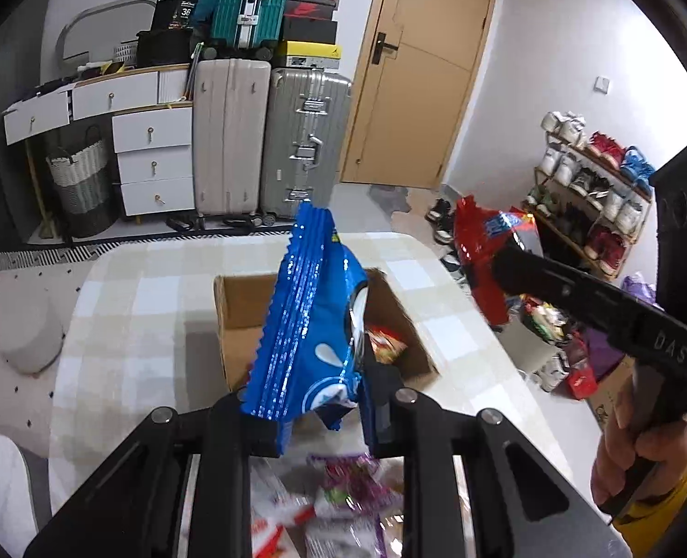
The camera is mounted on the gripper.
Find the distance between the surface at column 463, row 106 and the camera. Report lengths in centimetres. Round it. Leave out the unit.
183

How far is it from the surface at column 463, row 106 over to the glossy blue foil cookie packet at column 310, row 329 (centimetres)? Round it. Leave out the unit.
245

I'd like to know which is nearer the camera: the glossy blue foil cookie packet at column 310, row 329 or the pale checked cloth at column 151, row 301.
glossy blue foil cookie packet

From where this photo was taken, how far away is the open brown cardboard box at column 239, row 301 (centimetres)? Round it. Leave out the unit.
35

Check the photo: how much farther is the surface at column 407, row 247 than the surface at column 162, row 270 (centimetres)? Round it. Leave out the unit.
24

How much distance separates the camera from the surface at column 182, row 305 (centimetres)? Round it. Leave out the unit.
39

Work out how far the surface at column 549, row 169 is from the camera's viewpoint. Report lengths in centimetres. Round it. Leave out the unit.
113

